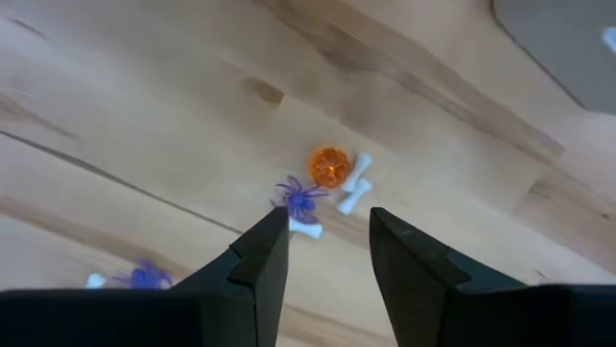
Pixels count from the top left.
The scene depth at the purple spider @ <299, 200> is 18.8cm.
The image puts the orange pumpkin @ <330, 166> at a depth of 18.5cm.
The spot at pixel <167, 96> lies at roughly 16.5cm from the camera.
The distance from the camera to the spot at pixel <290, 122> is 17.7cm.
From where the picture was taken, the spot at pixel <431, 212> is about 20.2cm away.
The z-distance from the camera to the spot at pixel <376, 236> is 9.5cm.
The image puts the spot at pixel <326, 121> at a depth of 17.9cm.
Seen from the camera, of the spot at pixel <559, 264> and the spot at pixel <298, 205> the further one is the spot at pixel <559, 264>.
